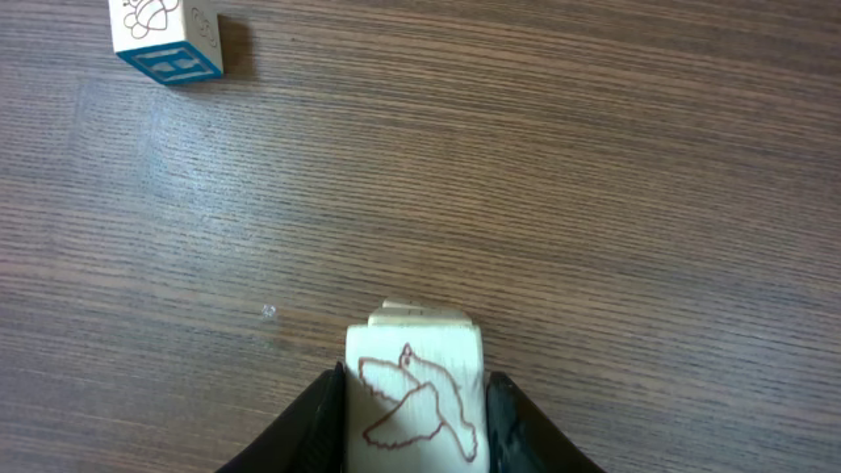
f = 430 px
the baseball cube @ (164, 30) up/down offset (gripper frame)	3.0 inches up
the baseball cube @ (164, 30) along-axis offset from fingertips	4.3 inches
gripper lateral delta to the baseball cube @ (164, 30)	3.9 inches left
